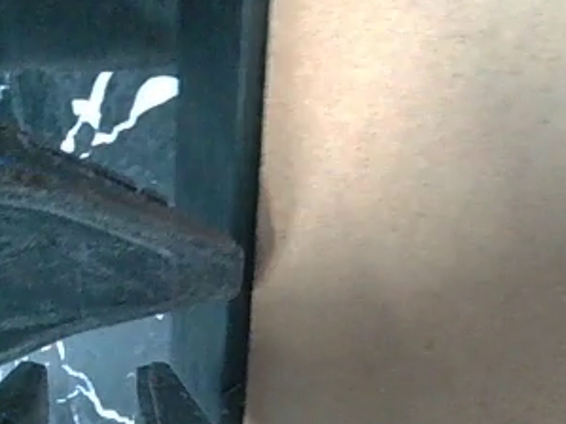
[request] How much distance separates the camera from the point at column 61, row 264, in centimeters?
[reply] about 11.7cm
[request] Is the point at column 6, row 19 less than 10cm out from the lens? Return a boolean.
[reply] false
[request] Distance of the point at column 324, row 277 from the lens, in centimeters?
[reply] about 12.9cm
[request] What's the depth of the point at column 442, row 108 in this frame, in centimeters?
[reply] about 10.9cm
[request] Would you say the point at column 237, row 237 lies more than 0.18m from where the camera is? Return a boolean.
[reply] false
